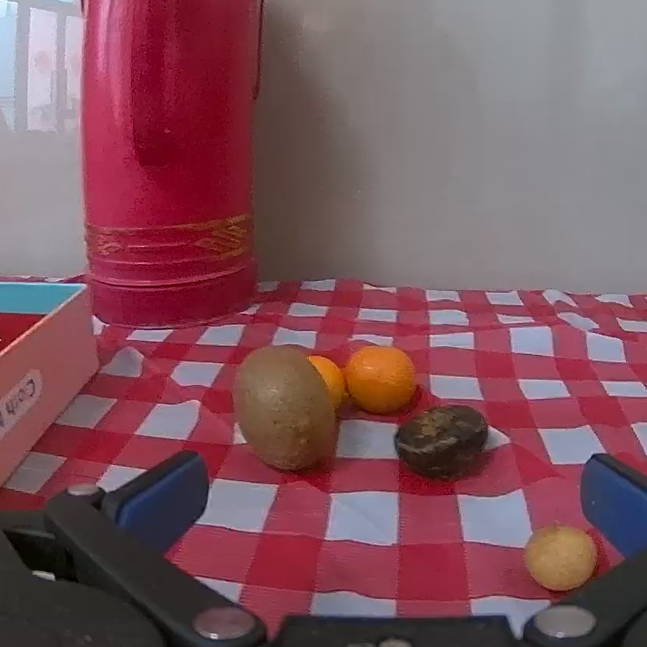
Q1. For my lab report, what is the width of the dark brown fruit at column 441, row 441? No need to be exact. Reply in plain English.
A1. The real width of the dark brown fruit at column 441, row 441 is roughly 4 centimeters.

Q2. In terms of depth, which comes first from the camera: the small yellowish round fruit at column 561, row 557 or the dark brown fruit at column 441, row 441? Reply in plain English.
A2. Of the small yellowish round fruit at column 561, row 557 and the dark brown fruit at column 441, row 441, the lower depth value goes to the small yellowish round fruit.

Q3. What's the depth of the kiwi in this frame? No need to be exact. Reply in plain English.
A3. From the viewpoint of this photo, the kiwi is 24 centimeters away.

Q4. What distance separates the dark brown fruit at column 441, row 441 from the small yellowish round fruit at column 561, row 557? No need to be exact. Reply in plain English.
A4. In the real scene, the dark brown fruit at column 441, row 441 and the small yellowish round fruit at column 561, row 557 are separated by 8 centimeters, point to point.

